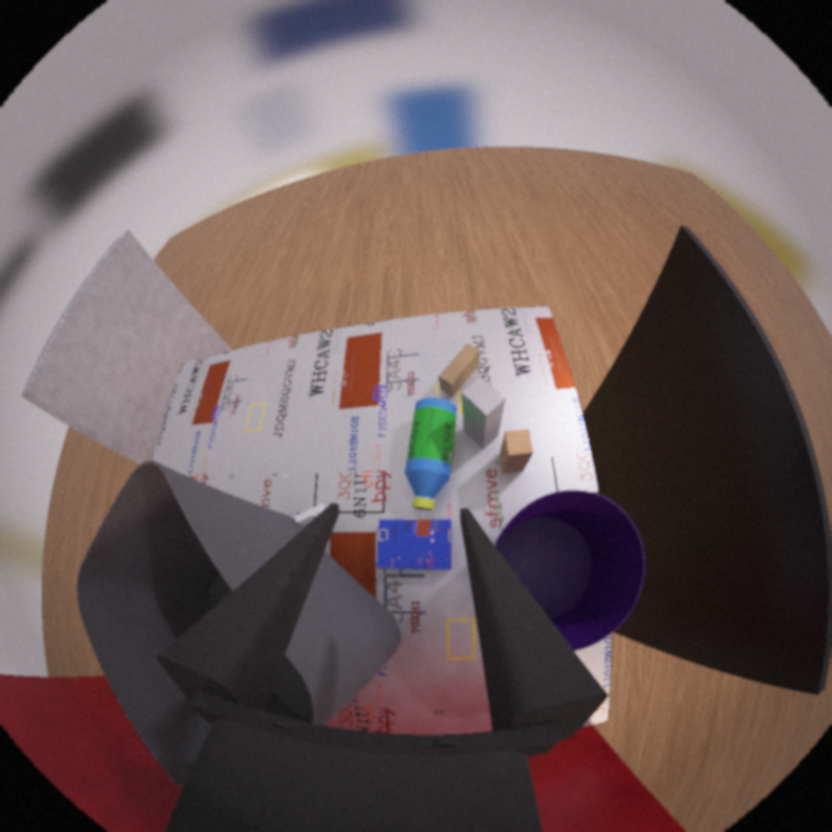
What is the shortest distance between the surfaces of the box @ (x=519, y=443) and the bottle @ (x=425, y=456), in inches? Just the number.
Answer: 2.7
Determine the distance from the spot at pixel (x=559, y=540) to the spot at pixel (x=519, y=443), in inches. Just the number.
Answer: 6.4
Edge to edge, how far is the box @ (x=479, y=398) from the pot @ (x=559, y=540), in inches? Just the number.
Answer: 4.6
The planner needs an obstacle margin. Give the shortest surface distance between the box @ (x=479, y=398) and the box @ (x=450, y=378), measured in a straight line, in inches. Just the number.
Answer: 2.2
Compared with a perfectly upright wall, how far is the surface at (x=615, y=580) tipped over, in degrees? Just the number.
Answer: 3
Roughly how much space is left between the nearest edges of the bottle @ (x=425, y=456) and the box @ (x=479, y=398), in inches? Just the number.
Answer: 0.4
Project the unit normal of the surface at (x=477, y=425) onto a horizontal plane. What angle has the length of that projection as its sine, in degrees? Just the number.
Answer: 90
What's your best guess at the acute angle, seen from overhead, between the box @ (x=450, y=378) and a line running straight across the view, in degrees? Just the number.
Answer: 51
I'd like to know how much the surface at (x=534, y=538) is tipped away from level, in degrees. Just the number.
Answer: 0
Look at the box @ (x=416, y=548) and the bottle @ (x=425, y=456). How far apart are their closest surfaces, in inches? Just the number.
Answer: 0.5
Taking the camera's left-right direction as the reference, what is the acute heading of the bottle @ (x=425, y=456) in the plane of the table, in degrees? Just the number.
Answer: 82
